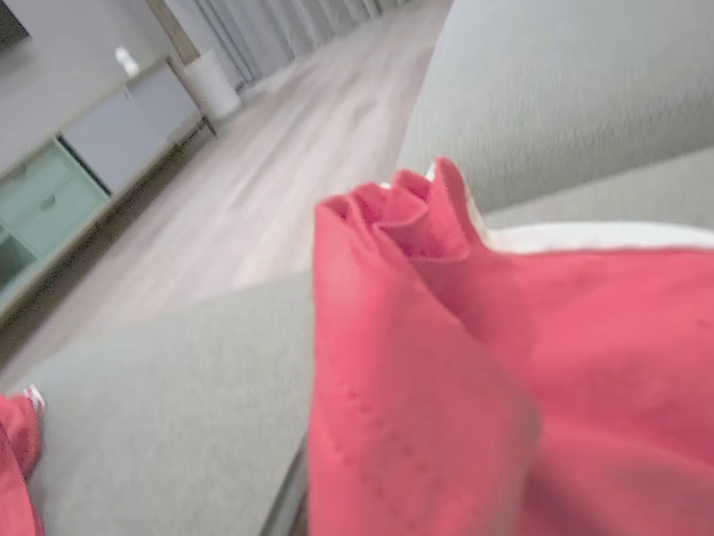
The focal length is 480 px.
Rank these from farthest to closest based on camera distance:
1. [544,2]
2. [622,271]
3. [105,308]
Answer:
1. [105,308]
2. [544,2]
3. [622,271]

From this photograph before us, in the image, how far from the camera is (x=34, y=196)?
192.9cm

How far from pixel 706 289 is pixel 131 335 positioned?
42.0cm

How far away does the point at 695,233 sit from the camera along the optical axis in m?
0.17

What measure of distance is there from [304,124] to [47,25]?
4.968ft

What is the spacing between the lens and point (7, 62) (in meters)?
2.31

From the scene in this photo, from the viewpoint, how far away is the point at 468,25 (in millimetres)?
678

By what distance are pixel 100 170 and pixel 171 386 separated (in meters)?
2.20

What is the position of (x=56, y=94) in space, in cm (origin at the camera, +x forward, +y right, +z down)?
(248.4, -149.8, -85.7)

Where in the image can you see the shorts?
[616, 374]

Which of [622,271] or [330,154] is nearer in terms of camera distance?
[622,271]

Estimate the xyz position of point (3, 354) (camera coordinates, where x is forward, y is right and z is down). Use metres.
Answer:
(1.861, -1.405, 0.341)

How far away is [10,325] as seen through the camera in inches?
83.88

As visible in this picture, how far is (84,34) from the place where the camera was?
2715mm

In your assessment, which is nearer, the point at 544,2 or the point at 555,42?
the point at 555,42

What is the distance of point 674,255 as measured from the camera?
157mm

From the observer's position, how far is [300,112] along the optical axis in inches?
92.80

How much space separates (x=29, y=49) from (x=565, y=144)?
284.0 cm
